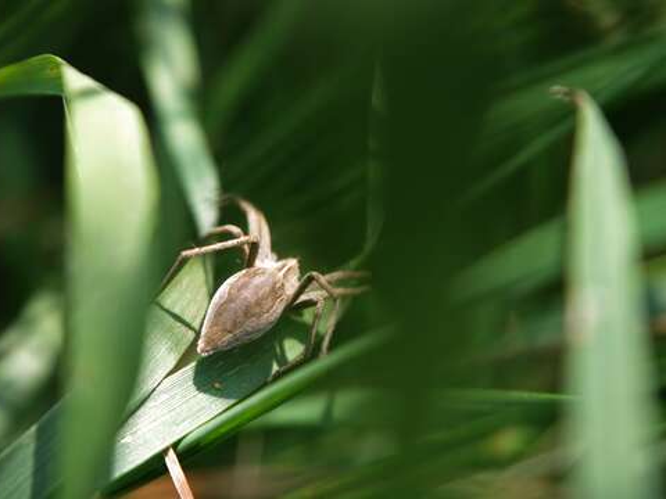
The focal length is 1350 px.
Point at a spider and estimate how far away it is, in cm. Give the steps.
Location: (262, 290)
Endpoints: (174, 264), (337, 312)
Size in the image = sqrt((337 - 174)^2 + (312 - 264)^2) = 170 px
True size: about 1.5 cm
Distance from the camera = focal length * true size / size in the image = 1350 * 1.5 / 170 = 11.9 cm
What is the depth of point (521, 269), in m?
0.125
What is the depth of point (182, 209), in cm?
13.3
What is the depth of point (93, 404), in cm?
7.7
